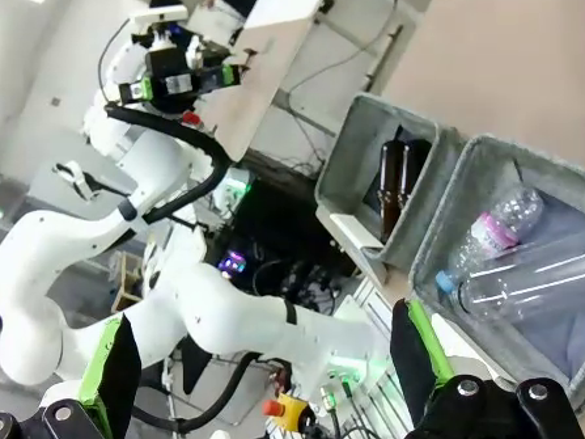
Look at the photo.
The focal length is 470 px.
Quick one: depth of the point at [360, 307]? 105.1 centimetres
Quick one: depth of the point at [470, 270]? 61.7 centimetres
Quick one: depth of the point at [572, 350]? 45.1 centimetres
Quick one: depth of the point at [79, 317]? 448.3 centimetres
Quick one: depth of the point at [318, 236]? 227.6 centimetres
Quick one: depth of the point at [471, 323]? 57.8 centimetres
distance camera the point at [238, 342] 85.5 centimetres
